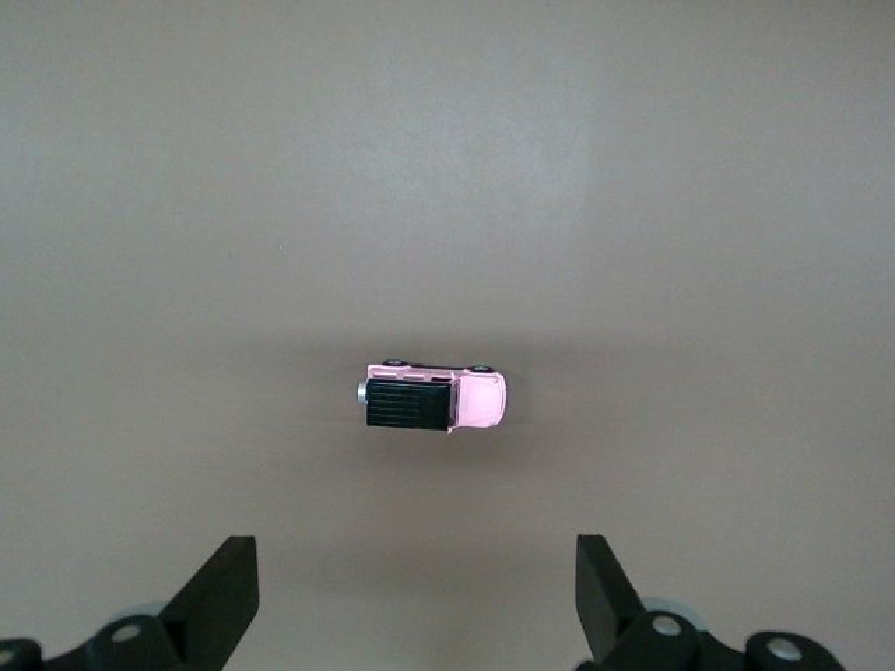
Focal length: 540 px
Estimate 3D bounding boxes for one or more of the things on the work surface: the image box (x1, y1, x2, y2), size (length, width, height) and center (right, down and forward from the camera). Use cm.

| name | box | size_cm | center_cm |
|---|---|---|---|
| pink toy car | [358, 359, 506, 433] | [12.5, 5.1, 5.9] | [-1.1, 5.0, 48.3] |

